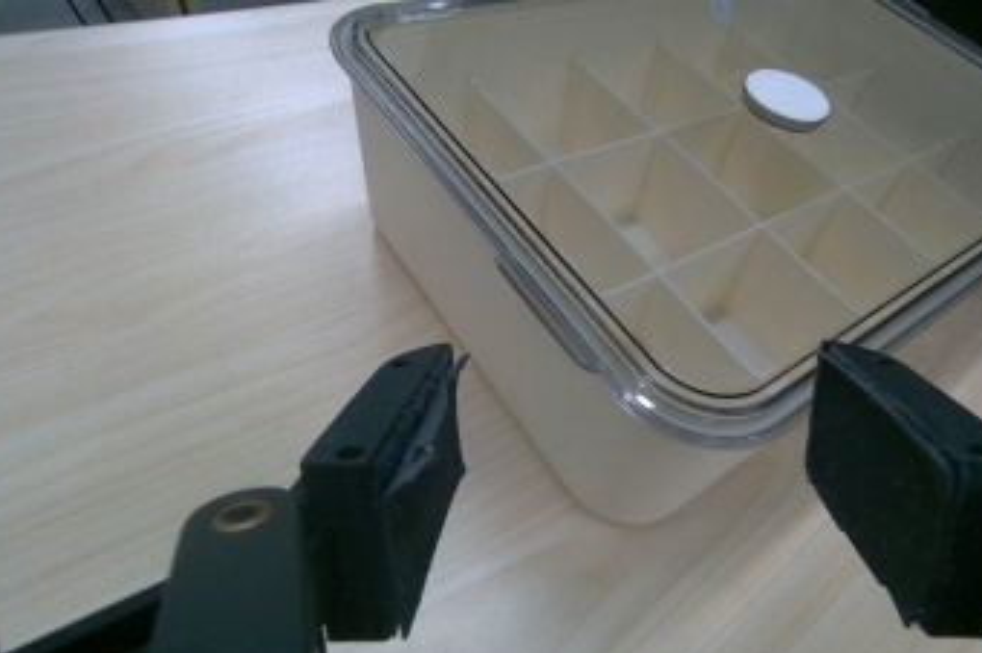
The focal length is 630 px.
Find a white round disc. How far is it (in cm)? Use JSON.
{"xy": [787, 96], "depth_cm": 24.7}
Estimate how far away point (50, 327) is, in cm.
21.1
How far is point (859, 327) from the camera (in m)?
0.17
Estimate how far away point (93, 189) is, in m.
0.25
